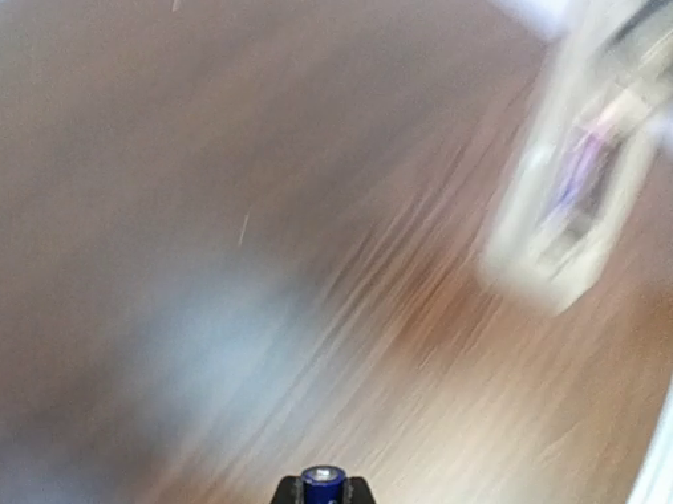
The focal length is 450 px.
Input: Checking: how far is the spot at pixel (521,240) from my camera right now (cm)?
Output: I'd estimate 15.3 centimeters.
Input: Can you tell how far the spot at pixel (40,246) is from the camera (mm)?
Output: That's 219 millimeters.
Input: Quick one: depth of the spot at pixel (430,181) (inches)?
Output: I'd estimate 11.7 inches.
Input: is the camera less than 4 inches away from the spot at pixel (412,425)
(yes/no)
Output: No.
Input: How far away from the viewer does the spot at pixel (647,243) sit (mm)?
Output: It's 337 millimeters away.
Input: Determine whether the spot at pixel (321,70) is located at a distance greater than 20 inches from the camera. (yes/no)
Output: No.
